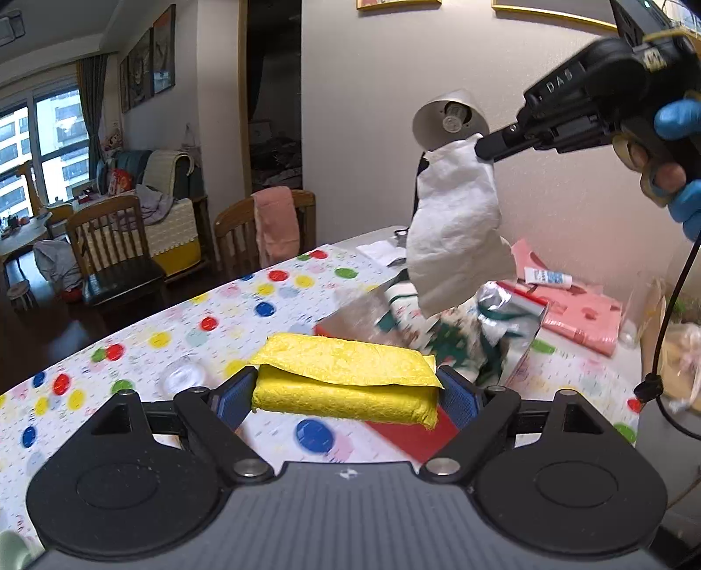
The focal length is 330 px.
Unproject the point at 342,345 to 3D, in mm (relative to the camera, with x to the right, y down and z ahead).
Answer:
(-2, 23, 140)

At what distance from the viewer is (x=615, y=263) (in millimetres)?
589

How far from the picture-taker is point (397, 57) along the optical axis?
752 mm

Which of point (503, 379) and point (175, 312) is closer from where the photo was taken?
point (503, 379)

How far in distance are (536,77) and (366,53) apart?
51.8 centimetres

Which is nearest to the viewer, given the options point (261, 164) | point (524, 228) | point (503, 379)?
point (503, 379)

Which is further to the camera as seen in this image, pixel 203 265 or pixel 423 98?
pixel 203 265

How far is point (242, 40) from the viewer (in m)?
1.532

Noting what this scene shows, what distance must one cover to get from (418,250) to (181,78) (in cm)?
223.4

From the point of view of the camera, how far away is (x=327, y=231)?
125.5cm

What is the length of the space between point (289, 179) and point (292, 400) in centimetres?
325.5

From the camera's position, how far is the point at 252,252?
1.183 meters

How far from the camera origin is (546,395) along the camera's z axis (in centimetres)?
39.4

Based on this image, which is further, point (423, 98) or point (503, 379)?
point (423, 98)

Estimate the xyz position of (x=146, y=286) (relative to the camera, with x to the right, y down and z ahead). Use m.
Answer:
(-0.903, -0.019, 1.282)

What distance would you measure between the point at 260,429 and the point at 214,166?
1.897m

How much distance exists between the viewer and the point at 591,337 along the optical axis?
456 mm

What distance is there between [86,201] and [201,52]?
2.436 meters

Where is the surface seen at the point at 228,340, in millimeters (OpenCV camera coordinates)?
(-189, 79, 497)

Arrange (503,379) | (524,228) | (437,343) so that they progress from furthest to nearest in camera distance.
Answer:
(524,228), (503,379), (437,343)

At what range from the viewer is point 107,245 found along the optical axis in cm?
138.8

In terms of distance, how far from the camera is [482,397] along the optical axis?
0.321ft

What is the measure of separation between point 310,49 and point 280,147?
8.511 ft
